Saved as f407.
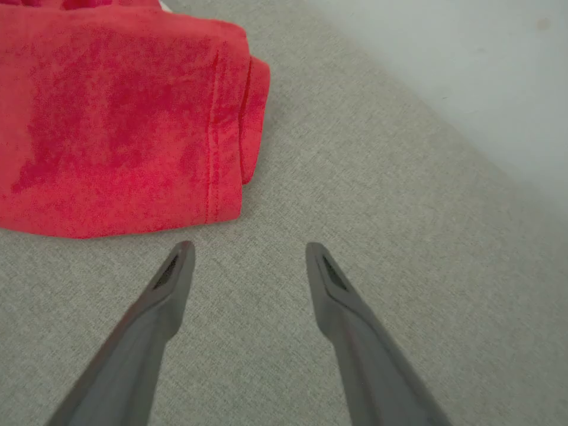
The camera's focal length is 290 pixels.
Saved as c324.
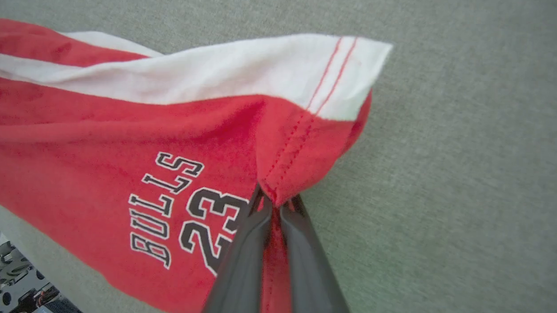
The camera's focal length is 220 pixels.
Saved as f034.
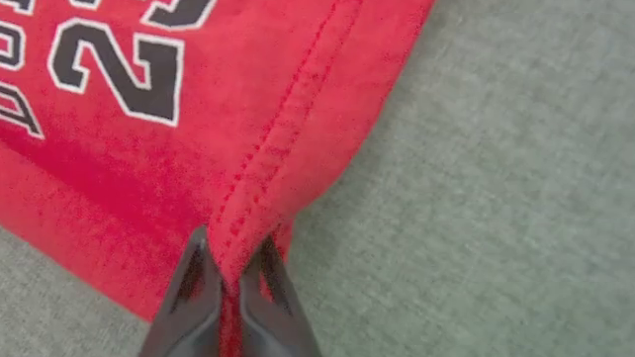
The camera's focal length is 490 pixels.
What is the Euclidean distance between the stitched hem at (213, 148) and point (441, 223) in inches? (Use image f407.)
6.7
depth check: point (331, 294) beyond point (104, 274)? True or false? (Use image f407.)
false
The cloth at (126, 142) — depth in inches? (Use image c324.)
4.9
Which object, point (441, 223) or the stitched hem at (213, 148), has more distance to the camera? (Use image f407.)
point (441, 223)
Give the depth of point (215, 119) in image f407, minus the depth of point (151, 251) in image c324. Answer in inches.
2.1
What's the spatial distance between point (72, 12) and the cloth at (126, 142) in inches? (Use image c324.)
5.7
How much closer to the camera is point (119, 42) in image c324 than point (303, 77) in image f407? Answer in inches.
3.3
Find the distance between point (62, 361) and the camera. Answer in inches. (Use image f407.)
5.3
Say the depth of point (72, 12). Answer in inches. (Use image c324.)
6.6
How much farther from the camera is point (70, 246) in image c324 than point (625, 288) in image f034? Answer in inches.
0.8
